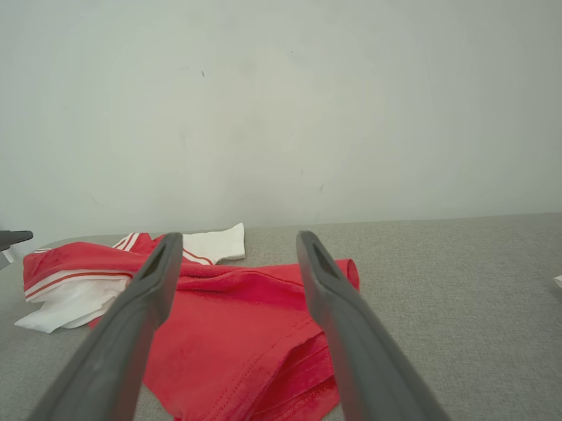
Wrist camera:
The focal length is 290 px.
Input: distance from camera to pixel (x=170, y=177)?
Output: 0.60 m
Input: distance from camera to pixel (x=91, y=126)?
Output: 0.58 m
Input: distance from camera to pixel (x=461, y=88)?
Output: 0.44 m
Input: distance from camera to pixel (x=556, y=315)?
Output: 0.23 m
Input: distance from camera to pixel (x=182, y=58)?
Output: 0.48 m
